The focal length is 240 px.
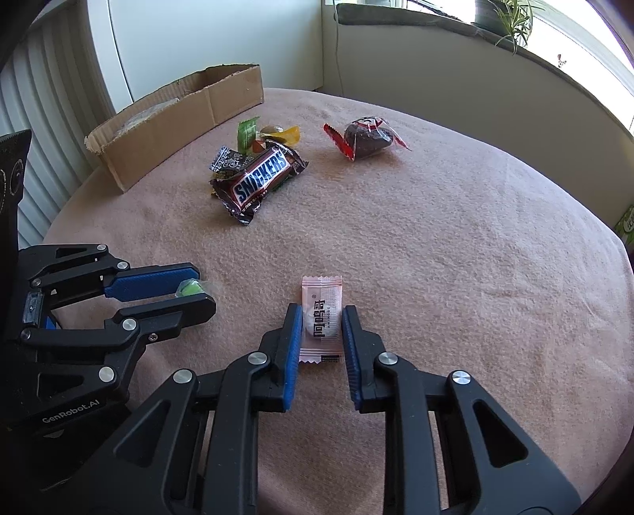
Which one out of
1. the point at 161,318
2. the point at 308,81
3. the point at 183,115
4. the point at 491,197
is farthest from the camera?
the point at 308,81

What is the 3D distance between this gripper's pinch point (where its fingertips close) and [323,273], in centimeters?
2.7

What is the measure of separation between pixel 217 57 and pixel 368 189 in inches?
18.65

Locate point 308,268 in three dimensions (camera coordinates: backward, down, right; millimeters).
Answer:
(-145, 10, -6)

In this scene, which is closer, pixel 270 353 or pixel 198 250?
pixel 270 353

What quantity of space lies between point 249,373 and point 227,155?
0.18m

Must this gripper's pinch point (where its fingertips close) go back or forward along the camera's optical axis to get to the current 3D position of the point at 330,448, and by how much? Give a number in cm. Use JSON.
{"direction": "back", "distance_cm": 4.3}

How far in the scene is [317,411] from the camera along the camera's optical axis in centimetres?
9.8

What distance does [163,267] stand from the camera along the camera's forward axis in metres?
0.12

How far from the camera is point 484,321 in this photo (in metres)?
0.12

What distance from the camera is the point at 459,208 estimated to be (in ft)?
0.57

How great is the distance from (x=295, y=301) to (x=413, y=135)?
228mm

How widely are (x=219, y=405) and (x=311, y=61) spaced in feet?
2.73

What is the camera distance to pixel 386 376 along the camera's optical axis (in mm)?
72

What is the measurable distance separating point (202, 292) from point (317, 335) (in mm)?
67

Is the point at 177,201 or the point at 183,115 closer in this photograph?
the point at 177,201

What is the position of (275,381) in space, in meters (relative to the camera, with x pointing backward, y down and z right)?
(-0.071, 0.043, -0.014)

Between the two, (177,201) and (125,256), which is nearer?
(125,256)

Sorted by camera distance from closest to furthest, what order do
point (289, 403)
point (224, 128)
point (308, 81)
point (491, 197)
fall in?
point (289, 403), point (491, 197), point (224, 128), point (308, 81)

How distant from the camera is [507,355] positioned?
10.3 cm

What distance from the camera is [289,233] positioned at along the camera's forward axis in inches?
6.35

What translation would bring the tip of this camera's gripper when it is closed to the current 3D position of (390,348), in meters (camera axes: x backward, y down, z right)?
(0.014, 0.014, 0.036)

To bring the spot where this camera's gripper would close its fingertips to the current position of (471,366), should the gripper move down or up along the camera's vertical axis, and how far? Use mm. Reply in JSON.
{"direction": "down", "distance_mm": 27}

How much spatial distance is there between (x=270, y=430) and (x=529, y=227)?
250 millimetres

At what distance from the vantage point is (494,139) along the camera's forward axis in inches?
19.66

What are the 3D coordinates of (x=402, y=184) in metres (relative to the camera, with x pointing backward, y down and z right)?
(-0.192, -0.057, 0.071)

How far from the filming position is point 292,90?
342 millimetres
